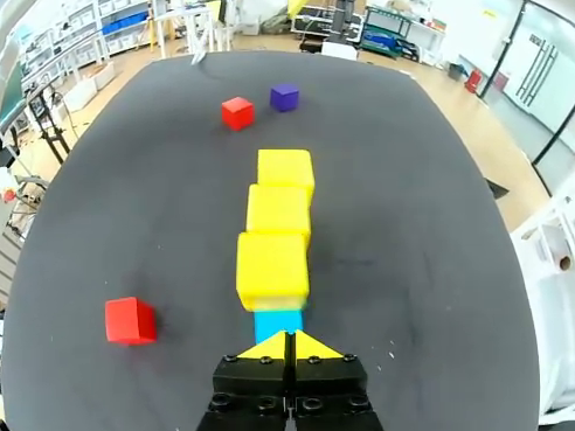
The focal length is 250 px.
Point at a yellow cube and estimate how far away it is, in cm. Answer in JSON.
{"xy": [272, 261], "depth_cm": 11.2}
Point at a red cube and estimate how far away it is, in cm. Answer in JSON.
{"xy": [130, 317], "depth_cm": 13.8}
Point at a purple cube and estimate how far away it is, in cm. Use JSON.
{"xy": [285, 94], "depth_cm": 29.2}
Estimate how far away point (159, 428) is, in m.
0.125
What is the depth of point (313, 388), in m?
0.068
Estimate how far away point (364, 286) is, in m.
0.198
